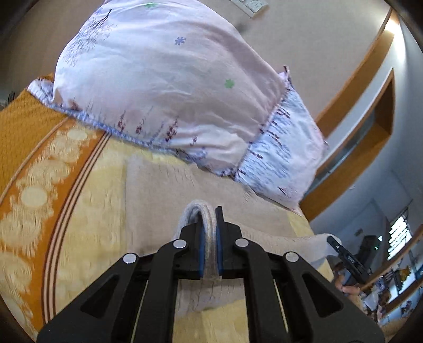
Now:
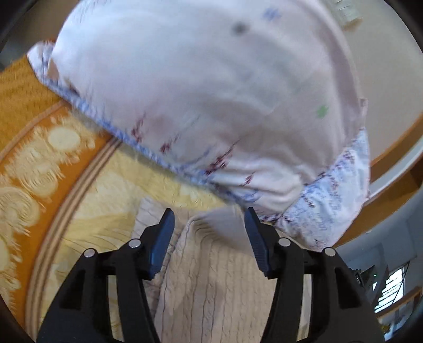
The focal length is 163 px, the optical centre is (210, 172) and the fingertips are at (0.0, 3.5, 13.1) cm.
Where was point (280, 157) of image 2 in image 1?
[213, 122]
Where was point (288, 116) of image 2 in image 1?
[204, 93]
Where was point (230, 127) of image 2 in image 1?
[170, 107]
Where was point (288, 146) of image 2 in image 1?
[213, 112]
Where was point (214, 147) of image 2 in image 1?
[165, 121]
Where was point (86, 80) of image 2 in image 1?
[88, 98]
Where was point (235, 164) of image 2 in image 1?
[182, 130]
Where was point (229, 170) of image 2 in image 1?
[180, 135]
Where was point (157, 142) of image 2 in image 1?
[133, 127]
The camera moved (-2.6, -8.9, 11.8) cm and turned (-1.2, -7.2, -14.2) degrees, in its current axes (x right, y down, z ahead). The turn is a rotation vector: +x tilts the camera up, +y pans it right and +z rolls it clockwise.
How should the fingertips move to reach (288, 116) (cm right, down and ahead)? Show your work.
In image 1: (204, 93)
Lens distortion: too large to triangulate
Depth ≈ 16.1 cm
Right of the camera ≈ 8.8 cm
Down from the camera ≈ -6.3 cm
From the fingertips = (right, down, depth) - fingertips = (8.8, -6.3, 16.1) - (0.0, 3.5, 13.1) = (8.8, -9.8, 3.0) cm
Between the fingers? no
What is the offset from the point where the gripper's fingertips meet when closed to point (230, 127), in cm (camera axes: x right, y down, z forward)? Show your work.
In image 1: (170, 107)
Lens distortion: too large to triangulate
Depth ≈ 16.3 cm
Right of the camera ≈ 2.0 cm
Down from the camera ≈ -4.7 cm
From the fingertips = (right, down, depth) - fingertips = (2.0, -4.7, 16.3) - (0.0, 3.5, 13.1) = (2.0, -8.2, 3.2) cm
Between the fingers? no
